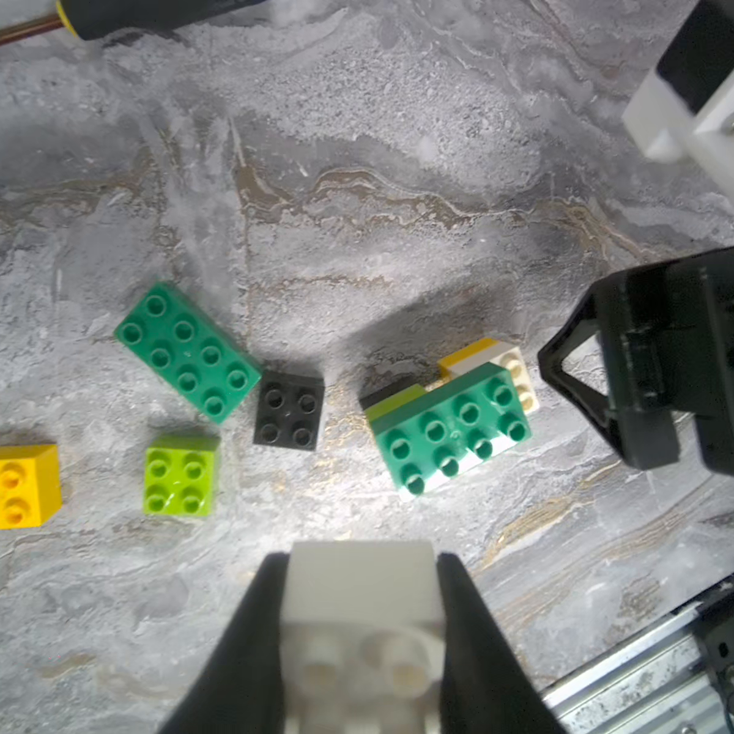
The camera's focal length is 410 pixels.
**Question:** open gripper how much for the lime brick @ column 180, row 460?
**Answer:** 3.1 centimeters wide.

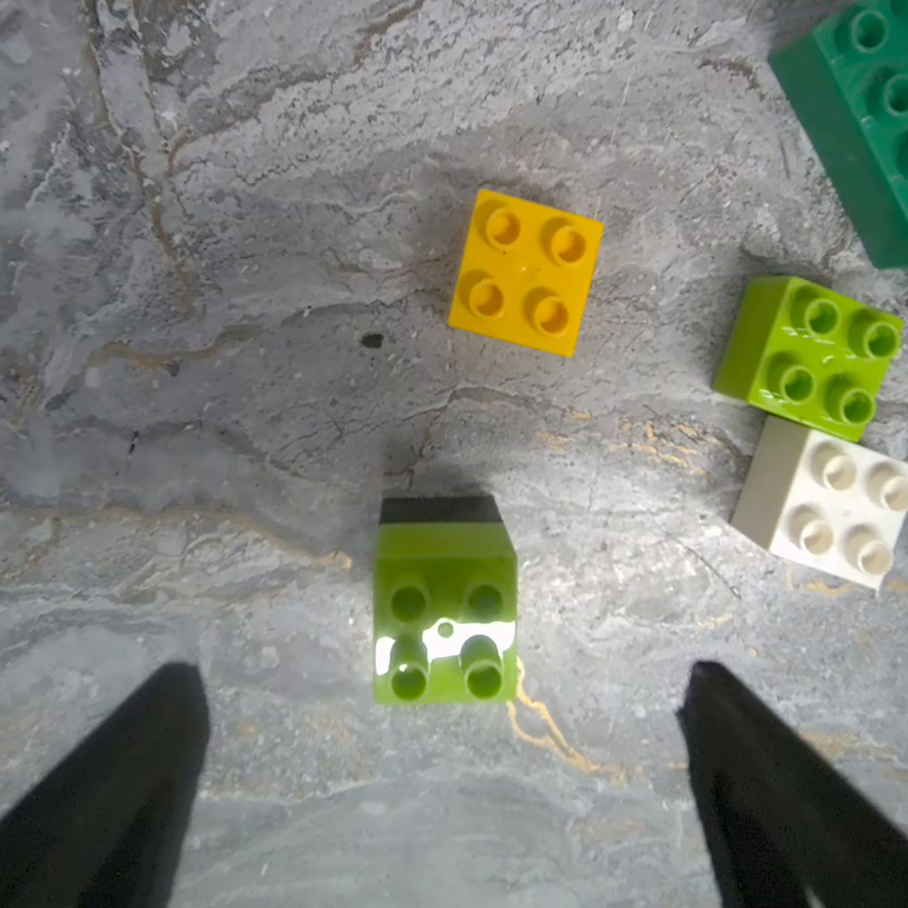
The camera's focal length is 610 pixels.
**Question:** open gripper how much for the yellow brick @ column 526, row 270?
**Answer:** 3.1 centimeters wide.

